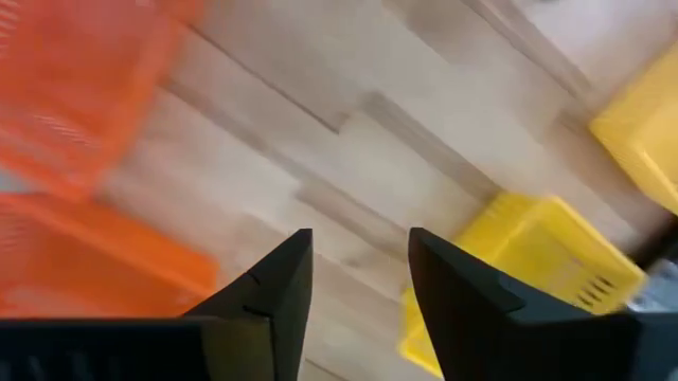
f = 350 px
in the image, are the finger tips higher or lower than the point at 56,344 The finger tips are higher in the image.
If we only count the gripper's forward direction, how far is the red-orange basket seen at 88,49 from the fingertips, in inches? Ignoring sideways offset, the red-orange basket seen at 88,49 is ahead of the fingertips along the gripper's pointing direction by 5.8 in.
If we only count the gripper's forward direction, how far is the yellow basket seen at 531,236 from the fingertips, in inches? Ignoring sideways offset, the yellow basket seen at 531,236 is ahead of the fingertips along the gripper's pointing direction by 6.4 in.
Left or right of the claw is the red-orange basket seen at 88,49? With respect to the fingers, the red-orange basket seen at 88,49 is located on the left.
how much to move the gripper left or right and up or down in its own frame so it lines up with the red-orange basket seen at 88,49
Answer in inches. To line the gripper up with the red-orange basket seen at 88,49 in its own frame, it should move 6.8 in to the left and 2.5 in up.
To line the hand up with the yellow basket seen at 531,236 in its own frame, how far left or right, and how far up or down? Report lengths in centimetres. The alignment correction needed for the yellow basket seen at 531,236 in gripper coordinates is 15.4 cm to the right and 8.3 cm down.
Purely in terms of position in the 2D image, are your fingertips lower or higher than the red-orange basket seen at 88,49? The fingertips are lower in the 2D image.
